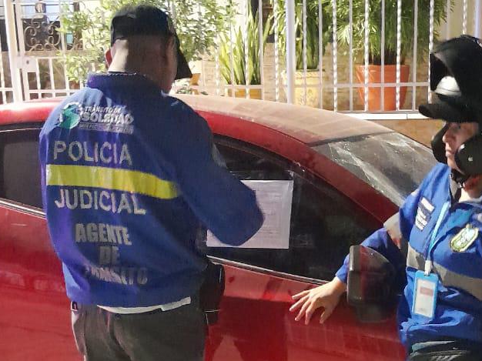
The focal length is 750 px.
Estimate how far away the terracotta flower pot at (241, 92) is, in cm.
810.9
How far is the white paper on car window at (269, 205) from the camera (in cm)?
244.1
